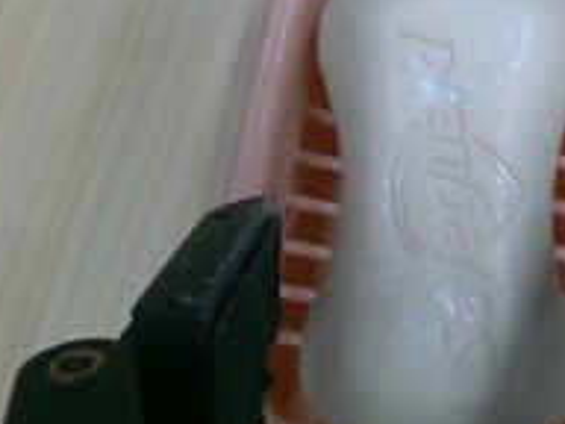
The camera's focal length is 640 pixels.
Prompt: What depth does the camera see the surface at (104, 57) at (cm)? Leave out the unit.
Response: 17.3

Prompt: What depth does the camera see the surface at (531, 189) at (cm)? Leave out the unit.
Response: 10.5

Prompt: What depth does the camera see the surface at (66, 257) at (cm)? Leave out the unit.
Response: 17.2

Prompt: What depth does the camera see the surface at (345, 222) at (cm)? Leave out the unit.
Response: 11.3

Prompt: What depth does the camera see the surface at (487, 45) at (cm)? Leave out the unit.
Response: 10.5

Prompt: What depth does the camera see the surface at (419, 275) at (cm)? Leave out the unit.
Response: 10.6

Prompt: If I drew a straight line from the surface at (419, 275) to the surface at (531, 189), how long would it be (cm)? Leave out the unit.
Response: 2.4

